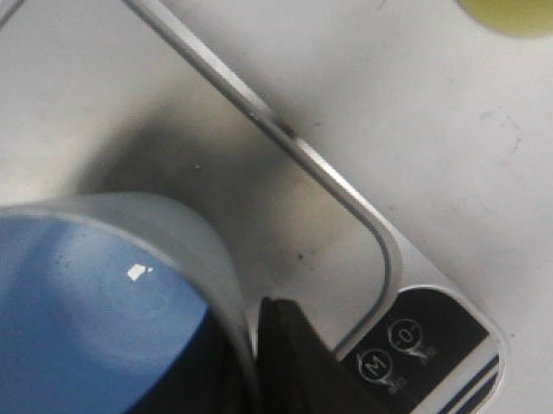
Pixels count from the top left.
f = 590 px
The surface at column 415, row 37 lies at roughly 207mm from the camera.
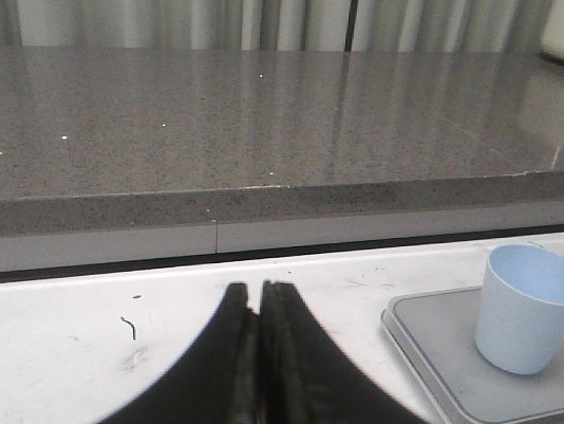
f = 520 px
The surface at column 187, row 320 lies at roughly 497mm from the camera.
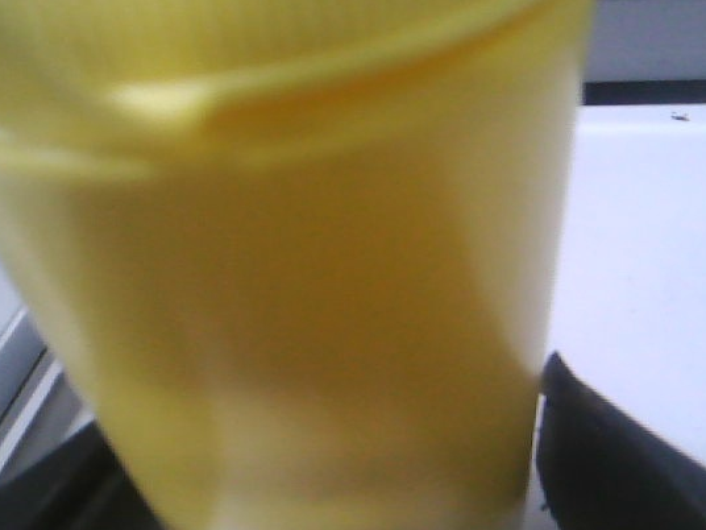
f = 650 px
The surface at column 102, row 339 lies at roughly 103mm from the camera.
